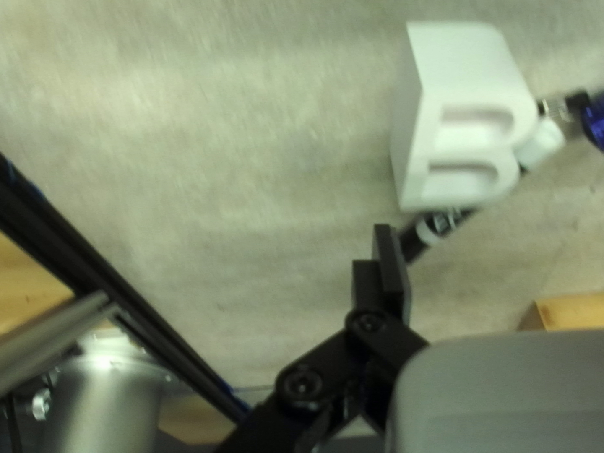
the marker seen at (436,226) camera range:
25.1 centimetres
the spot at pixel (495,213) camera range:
26.7 centimetres
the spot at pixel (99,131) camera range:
21.8 centimetres
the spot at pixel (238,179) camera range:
24.4 centimetres
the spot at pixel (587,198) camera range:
25.6 centimetres
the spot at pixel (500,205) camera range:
26.2 centimetres
